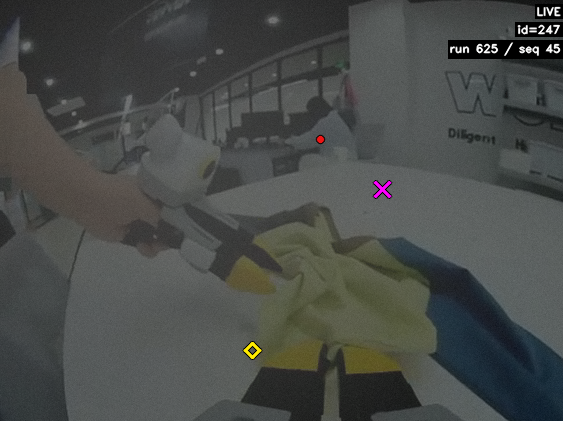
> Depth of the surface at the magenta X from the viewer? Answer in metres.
About 0.7 meters from the camera.
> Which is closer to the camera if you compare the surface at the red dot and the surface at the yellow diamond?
the surface at the yellow diamond
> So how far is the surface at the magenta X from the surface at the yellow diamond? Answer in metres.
0.6 meters
